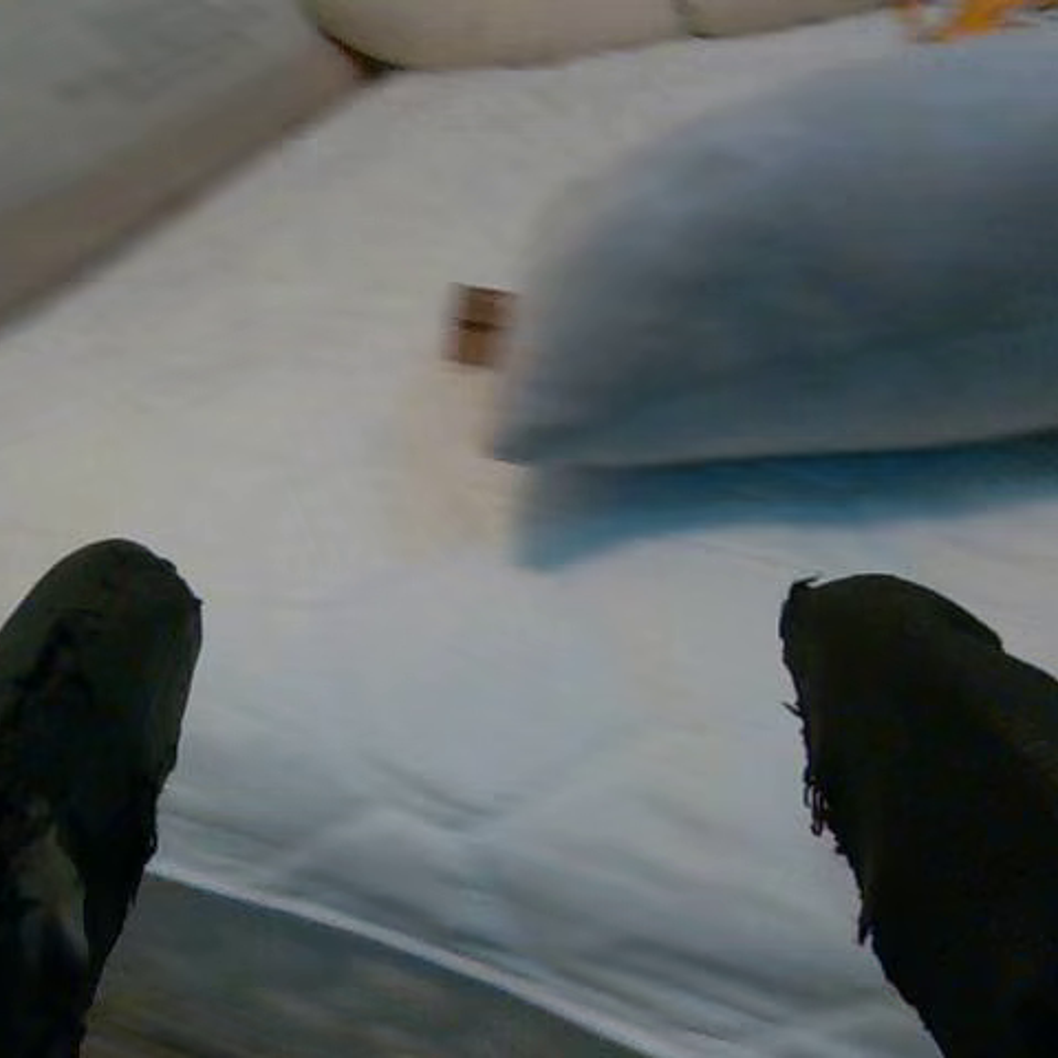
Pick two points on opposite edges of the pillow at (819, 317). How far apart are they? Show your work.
Physical span ≈ 14.9 cm
Opposite edges: (791, 89), (836, 449)
Span in the image = √((836 − 791)² + (449 − 89)²) = 363 px
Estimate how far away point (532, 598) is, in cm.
38.4
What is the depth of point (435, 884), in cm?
33.3
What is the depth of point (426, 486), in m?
0.458
